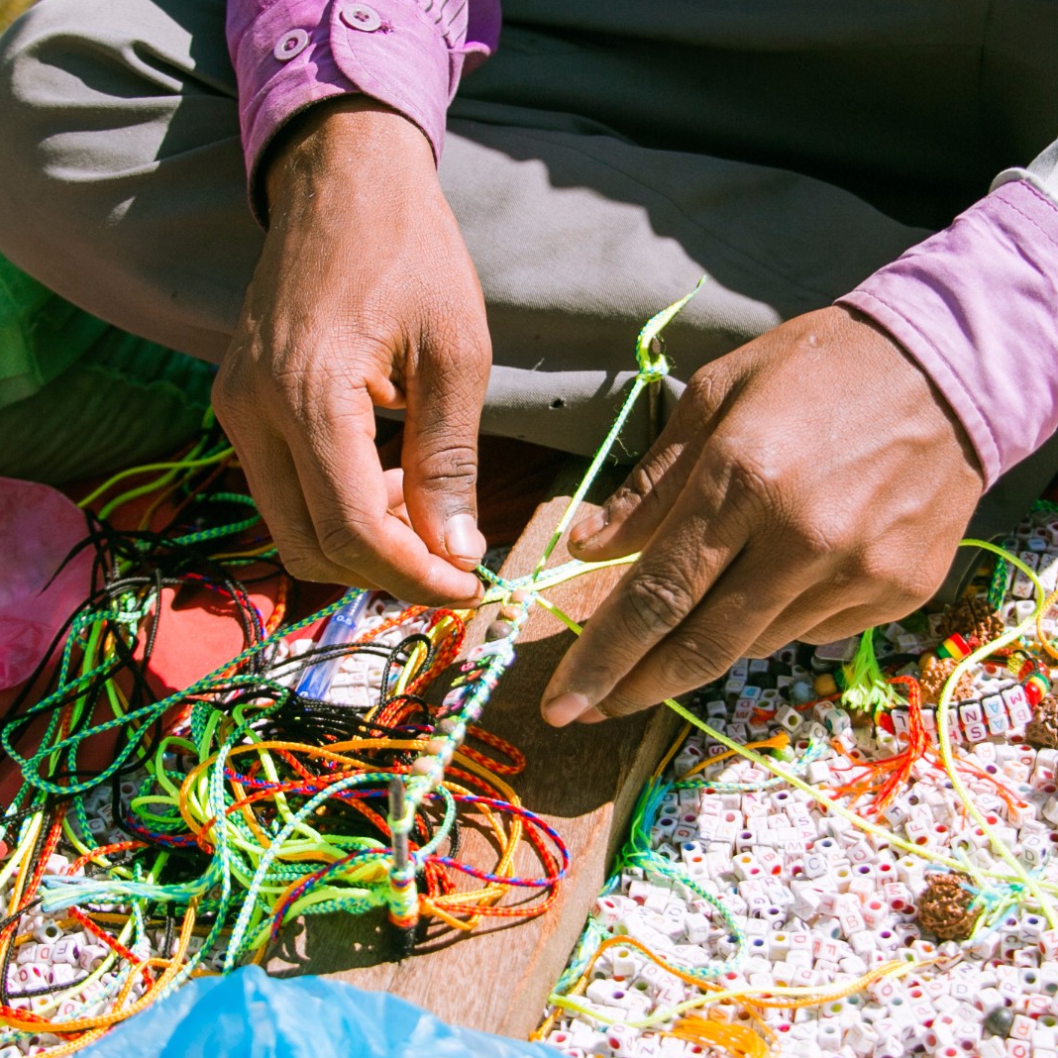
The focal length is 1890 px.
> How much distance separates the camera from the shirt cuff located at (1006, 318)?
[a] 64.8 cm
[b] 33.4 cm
[a]
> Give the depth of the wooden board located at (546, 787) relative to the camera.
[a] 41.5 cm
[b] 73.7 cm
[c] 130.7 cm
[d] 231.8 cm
[b]
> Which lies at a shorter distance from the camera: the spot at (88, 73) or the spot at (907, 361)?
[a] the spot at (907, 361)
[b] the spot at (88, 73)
[a]
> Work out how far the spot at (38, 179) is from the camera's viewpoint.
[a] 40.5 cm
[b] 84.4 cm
[b]
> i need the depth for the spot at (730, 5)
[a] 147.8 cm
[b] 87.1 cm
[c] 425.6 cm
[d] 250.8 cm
[b]
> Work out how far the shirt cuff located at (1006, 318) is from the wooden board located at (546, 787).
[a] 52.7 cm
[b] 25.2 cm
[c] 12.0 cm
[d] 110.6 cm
[b]
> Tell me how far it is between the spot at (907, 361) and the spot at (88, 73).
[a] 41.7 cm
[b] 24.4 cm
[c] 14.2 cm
[a]
